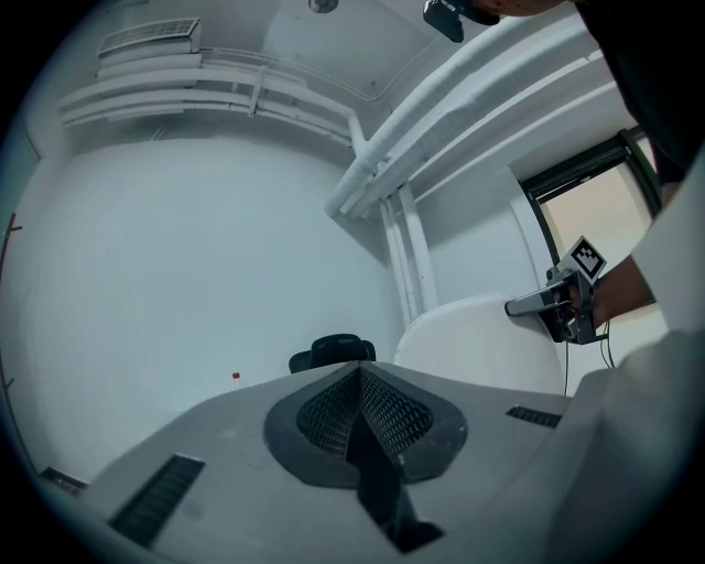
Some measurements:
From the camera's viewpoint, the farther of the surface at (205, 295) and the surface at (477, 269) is the surface at (477, 269).
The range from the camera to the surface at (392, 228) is 110.0 centimeters.
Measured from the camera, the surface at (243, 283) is 79.0 centimeters away.
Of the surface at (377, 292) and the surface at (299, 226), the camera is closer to the surface at (299, 226).
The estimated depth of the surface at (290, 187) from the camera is 109.1 centimeters.
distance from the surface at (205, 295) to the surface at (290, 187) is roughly 91.9 centimeters
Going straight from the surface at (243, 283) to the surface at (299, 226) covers 51.7 centimeters.
